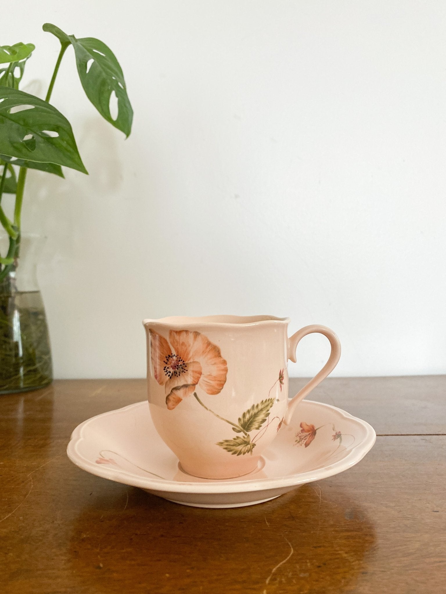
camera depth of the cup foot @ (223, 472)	28.1 centimetres
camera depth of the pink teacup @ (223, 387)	27.1 centimetres
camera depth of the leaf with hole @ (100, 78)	43.1 centimetres
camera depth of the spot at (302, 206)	52.3 centimetres
